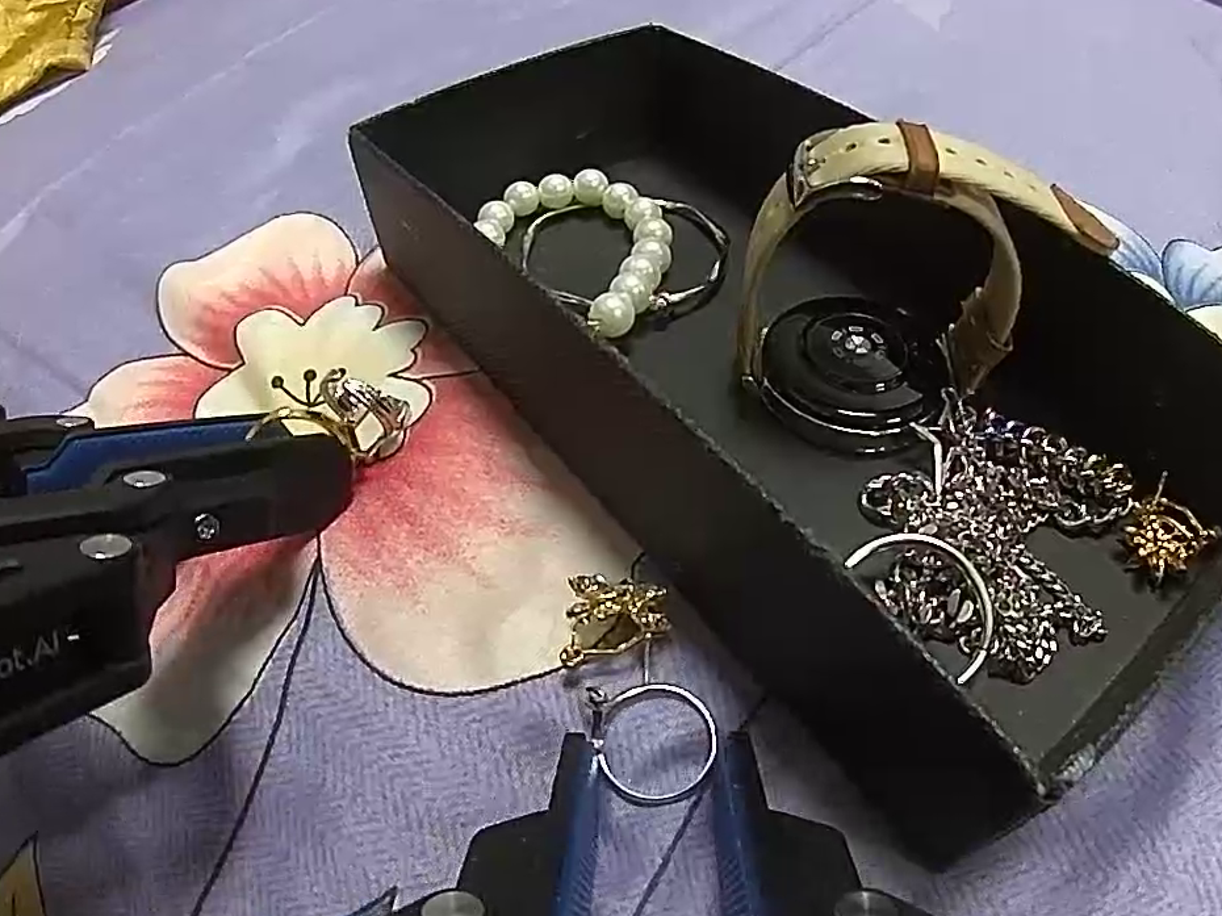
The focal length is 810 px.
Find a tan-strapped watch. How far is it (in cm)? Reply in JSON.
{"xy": [862, 331], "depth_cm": 16.1}
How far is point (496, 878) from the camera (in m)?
0.09
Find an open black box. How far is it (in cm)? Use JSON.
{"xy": [720, 542], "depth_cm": 11.5}
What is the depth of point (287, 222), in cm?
21.0
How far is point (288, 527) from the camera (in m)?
0.14
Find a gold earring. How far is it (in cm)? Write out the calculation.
Location: (611, 613)
Endpoints: (566, 620), (669, 620)
Size in pixels = 669 - 566 = 103 px
True size ≈ 1.8 cm
Distance = focal length * true size / size in pixels = 810 * 1.8 / 103 = 14.2 cm
